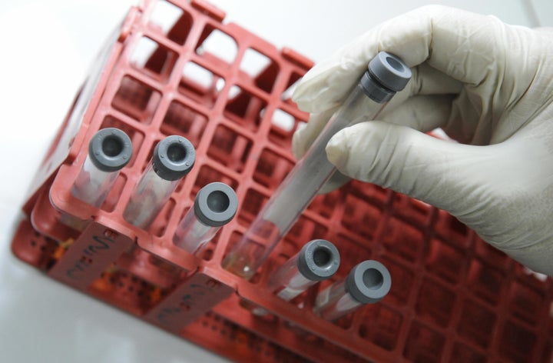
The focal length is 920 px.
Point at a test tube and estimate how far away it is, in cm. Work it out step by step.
Pixel: (315, 165)
Edge pixels: (233, 273), (398, 58)
Size in the image = √((398 - 233)² + (273 - 58)²) = 271 px
Physical size ≈ 9.6 cm
Depth = focal length · physical size / size in the image = 920 · 9.6 / 271 = 32.6 cm
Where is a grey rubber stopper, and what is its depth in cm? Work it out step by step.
Pixel: (385, 77)
Edge pixels: (369, 96), (399, 58)
Size in the image = √((399 - 369)² + (96 - 58)²) = 48 px
Physical size ≈ 1.5 cm
Depth = focal length · physical size / size in the image = 920 · 1.5 / 48 = 28.8 cm
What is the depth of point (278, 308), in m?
0.33
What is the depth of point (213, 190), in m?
0.30
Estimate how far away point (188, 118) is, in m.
0.38
